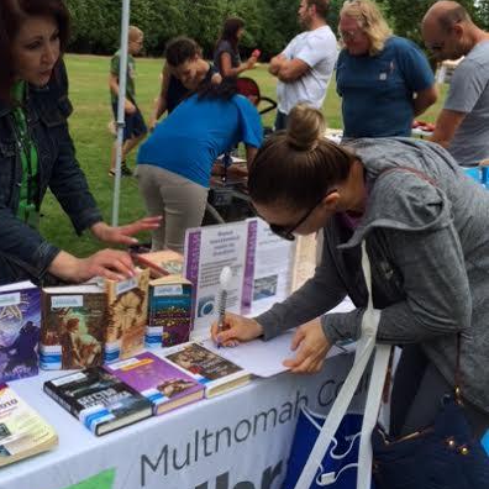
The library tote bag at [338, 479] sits 2076 millimetres from the camera.
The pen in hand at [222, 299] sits 2212 millimetres from the camera.
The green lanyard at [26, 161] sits 2232 millimetres from the camera.
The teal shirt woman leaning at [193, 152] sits 3466 millimetres from the camera.
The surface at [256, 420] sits 2103 millimetres from the camera.
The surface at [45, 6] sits 2068 millimetres from the camera.
